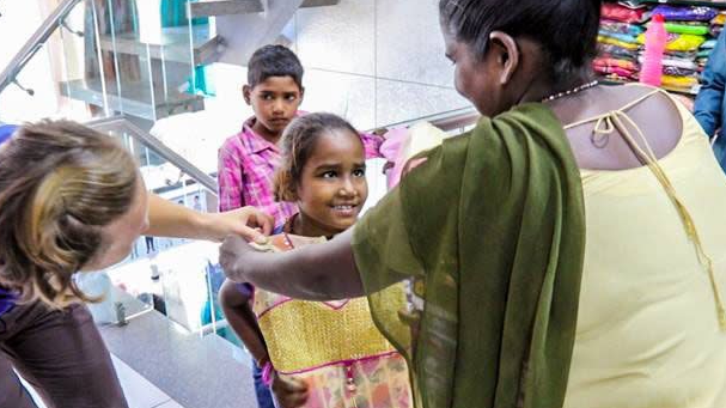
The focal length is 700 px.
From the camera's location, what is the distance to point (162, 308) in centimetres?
302

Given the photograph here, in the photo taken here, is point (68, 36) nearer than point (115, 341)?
No

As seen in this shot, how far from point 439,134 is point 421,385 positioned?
336mm

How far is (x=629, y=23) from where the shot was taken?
3.53 meters

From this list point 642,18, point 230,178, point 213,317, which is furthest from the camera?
point 642,18

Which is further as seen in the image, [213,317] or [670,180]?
[213,317]

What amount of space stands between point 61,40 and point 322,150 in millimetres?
2883

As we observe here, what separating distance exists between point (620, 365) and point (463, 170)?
0.28 m

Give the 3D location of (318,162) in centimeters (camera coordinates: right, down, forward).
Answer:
(-9, -8, 145)

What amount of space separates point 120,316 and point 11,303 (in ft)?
5.63

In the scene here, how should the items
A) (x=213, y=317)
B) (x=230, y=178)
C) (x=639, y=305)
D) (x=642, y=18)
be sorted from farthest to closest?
(x=642, y=18) → (x=213, y=317) → (x=230, y=178) → (x=639, y=305)

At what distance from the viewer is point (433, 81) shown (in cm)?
446

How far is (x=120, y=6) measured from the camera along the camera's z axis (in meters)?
3.77

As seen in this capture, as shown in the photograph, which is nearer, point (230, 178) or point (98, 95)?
point (230, 178)

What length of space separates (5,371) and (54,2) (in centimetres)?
389

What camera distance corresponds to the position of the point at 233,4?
4034 millimetres

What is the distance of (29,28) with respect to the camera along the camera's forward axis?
4820 mm

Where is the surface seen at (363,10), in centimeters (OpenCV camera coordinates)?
(0, -129, 477)

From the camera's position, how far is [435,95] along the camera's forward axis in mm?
4464

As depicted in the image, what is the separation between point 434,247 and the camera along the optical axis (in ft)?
2.71

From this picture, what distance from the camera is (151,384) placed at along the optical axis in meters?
2.55

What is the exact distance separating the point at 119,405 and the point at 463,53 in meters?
1.22

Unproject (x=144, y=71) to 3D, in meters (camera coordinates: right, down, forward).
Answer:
(-1.14, -0.69, 3.76)
